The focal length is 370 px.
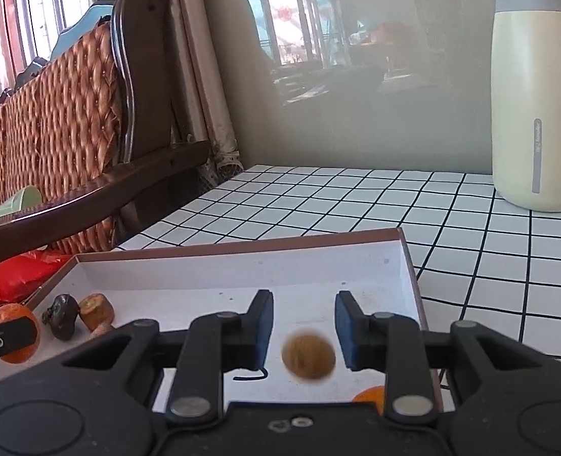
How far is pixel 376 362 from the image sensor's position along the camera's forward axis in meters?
0.09

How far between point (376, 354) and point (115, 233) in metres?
0.63

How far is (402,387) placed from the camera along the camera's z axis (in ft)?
0.20

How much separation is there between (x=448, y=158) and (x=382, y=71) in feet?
0.53

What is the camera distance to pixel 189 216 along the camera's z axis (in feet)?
1.72

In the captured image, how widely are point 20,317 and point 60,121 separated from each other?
2.304 feet

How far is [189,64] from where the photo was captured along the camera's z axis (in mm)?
645

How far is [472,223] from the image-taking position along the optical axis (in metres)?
0.35

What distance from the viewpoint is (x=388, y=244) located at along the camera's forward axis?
0.29m

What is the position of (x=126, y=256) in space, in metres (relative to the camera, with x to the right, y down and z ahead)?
(-0.151, 0.029, 0.347)

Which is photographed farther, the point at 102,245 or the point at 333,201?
the point at 102,245

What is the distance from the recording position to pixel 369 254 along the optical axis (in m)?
0.29

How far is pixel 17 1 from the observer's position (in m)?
1.33

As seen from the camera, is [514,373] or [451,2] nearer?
[514,373]

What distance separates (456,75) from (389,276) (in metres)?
0.32

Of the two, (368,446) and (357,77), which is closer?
(368,446)

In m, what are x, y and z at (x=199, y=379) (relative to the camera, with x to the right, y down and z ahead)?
(-0.016, 0.029, 0.067)
